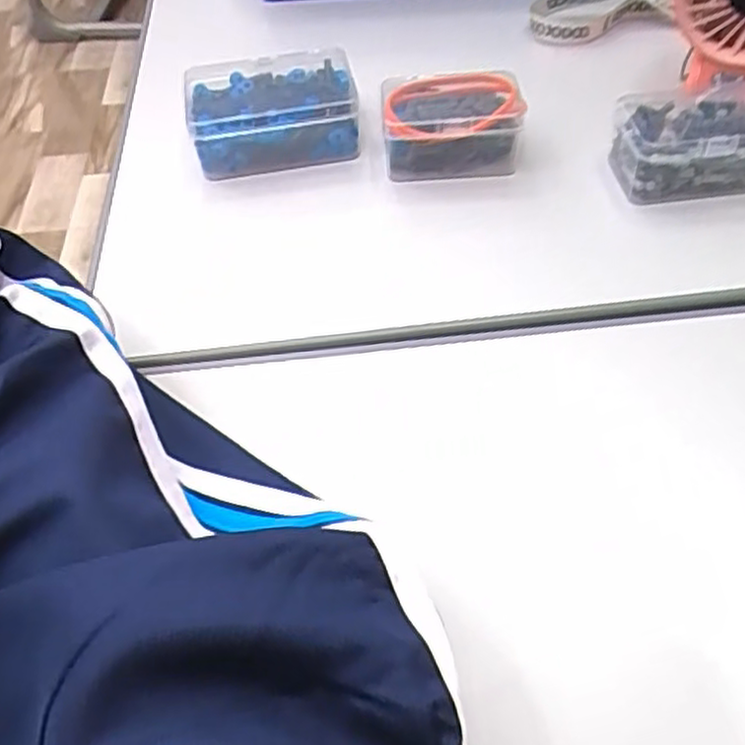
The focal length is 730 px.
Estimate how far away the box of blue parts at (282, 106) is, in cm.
41.3
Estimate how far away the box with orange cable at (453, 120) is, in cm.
39.4
